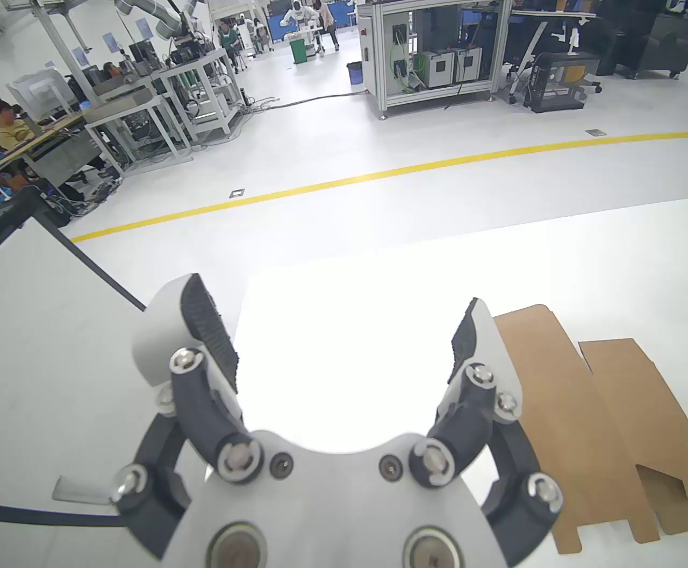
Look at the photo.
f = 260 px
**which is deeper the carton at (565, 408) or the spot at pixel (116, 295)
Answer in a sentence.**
The spot at pixel (116, 295) is the more distant one.

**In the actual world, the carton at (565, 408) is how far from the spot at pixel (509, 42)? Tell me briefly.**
3.56 metres

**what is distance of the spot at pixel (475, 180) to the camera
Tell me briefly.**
Approximately 1.69 metres.

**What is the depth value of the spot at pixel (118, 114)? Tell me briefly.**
2.66 metres from the camera.

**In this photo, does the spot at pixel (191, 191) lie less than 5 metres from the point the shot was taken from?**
Yes

